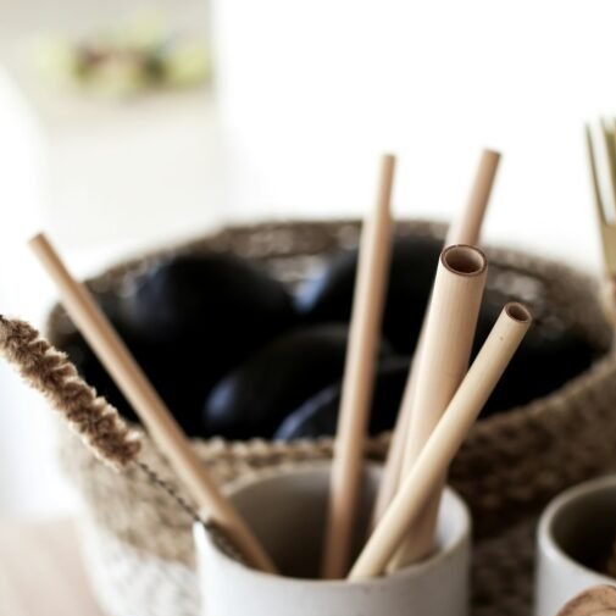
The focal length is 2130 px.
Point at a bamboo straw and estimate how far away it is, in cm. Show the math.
Location: (360, 376)
Edges: (329, 578), (386, 155)
Span in pixels = √((386 - 329)² + (578 - 155)²) = 427 px
Physical span ≈ 13.7 cm
Depth = focal length · physical span / span in pixels = 2130 · 13.7 / 427 = 68.3 cm
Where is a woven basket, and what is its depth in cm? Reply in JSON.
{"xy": [482, 466], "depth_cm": 72.0}
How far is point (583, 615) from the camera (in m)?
0.59
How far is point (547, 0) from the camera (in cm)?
85.2
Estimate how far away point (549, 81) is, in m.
0.86
